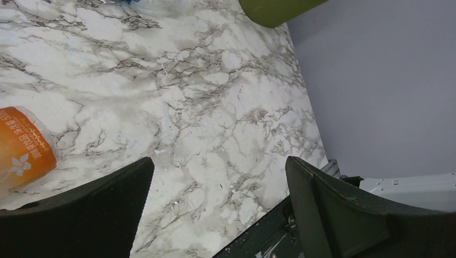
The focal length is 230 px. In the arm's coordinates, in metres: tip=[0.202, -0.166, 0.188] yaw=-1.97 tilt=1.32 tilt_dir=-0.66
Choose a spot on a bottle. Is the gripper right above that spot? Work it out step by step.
Bottle: pixel (29, 153)
Spot straight below the gripper: (107, 184)
Gap right in the picture ~ -0.082 m
Gap up in the picture ~ 0.011 m
Picture right, in the arm's axes = (cos(yaw), sin(yaw)) = (cos(-1.97), sin(-1.97)) = (-0.389, -0.921)
Picture up, in the arm's axes = (-sin(yaw), cos(yaw)) = (0.921, -0.389)
Move = gap right * picture right + gap up * picture up = -0.082 * (-0.389, -0.921) + 0.011 * (0.921, -0.389) = (0.042, 0.071) m
Goal = tip + move = (0.202, -0.166) + (0.042, 0.071) = (0.244, -0.095) m
Distance to move = sqrt(0.042**2 + 0.071**2) = 0.082 m
Lined up (within 0.02 m)? 0.082 >= 0.02, so no
